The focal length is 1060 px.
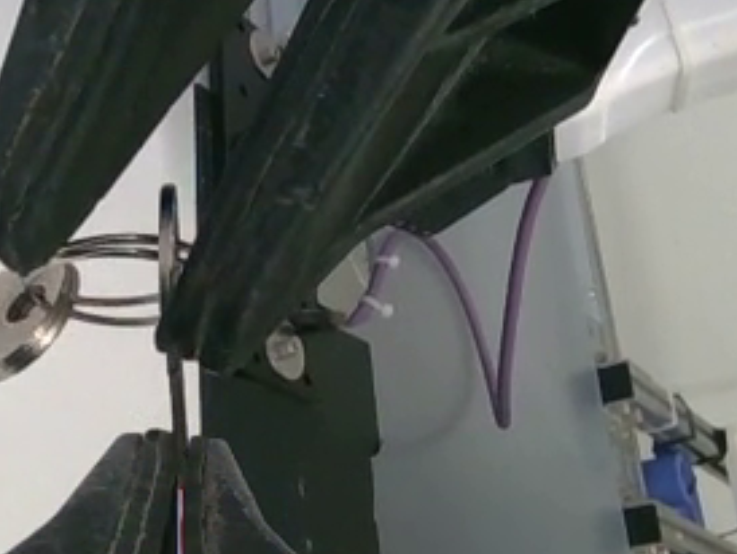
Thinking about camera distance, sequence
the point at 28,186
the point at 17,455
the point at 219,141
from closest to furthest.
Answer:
the point at 28,186, the point at 17,455, the point at 219,141

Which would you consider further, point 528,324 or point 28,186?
point 528,324

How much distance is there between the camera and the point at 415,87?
4.05 inches

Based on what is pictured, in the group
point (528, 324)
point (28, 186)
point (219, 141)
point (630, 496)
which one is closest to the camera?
point (28, 186)

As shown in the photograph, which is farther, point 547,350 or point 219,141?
point 547,350

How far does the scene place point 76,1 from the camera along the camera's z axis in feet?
0.308

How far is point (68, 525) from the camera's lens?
0.330 feet

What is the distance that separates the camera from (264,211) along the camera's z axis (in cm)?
9.7

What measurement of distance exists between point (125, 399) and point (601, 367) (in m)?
0.585

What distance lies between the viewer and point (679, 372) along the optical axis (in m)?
2.528

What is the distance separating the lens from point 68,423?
1.176 feet

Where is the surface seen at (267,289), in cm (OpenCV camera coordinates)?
(-0.9, 0.1, 9.7)

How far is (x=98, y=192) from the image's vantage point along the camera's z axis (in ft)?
0.334

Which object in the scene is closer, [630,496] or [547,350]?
[547,350]

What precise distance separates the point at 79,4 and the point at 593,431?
2.598 feet

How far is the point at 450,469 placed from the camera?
24.01 inches

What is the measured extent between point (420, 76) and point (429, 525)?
1.606ft

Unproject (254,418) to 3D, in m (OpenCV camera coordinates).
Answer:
(-0.050, 0.061, 0.451)

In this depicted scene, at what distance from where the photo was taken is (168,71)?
0.355 ft

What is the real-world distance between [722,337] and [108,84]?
2549 millimetres

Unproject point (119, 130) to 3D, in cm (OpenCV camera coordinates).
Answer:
(-2.4, -1.4, 10.2)

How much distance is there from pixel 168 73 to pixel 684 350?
2540 mm
